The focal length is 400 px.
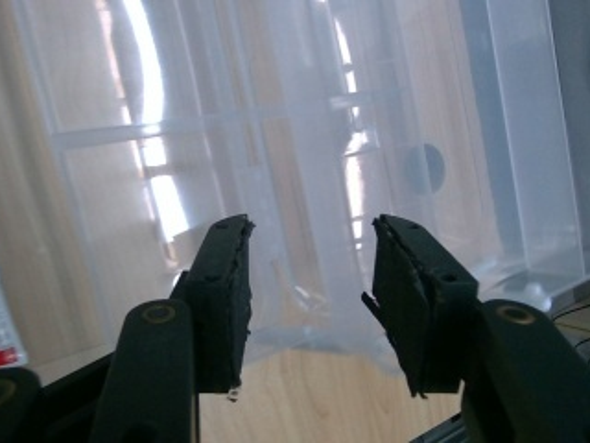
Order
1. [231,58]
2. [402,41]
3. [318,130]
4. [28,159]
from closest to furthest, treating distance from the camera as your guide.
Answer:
[28,159], [231,58], [318,130], [402,41]

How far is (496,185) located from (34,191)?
1.349 ft

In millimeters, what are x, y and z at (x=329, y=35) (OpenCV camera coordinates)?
(29, -158, 342)

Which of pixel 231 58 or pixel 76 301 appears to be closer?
pixel 76 301

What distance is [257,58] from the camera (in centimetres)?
31.4

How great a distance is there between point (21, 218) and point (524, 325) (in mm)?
275

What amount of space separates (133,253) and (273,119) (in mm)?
148

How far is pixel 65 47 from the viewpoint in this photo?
254 mm

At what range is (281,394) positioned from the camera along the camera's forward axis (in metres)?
0.33

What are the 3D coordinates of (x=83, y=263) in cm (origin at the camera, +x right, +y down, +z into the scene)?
(-14.0, 2.8, 26.0)

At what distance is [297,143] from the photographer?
0.33m

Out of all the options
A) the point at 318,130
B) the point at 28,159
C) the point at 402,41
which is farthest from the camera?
the point at 402,41

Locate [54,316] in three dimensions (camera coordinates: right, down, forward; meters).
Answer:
(-0.156, 0.062, 0.252)

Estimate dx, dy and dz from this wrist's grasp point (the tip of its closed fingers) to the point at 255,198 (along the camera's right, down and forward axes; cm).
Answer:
(-3.6, -2.4, 20.1)

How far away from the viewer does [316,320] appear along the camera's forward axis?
13.42 inches

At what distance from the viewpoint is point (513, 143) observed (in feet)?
1.38

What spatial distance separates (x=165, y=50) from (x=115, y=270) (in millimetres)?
159

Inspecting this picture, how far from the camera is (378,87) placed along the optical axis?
363 millimetres

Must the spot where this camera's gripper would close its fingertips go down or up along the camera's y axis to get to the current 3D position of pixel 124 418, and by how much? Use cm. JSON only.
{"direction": "down", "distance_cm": 1.7}

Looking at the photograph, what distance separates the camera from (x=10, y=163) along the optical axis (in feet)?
0.79

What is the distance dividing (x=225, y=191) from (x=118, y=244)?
0.279 ft

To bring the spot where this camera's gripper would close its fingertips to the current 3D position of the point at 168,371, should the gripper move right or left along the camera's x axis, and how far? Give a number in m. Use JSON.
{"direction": "left", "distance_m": 0.022}

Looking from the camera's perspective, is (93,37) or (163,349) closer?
(163,349)

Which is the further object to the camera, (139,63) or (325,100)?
(325,100)

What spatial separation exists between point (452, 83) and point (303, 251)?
0.23 meters

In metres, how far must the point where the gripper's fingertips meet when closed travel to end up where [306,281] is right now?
0.23

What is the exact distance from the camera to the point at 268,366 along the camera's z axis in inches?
12.66
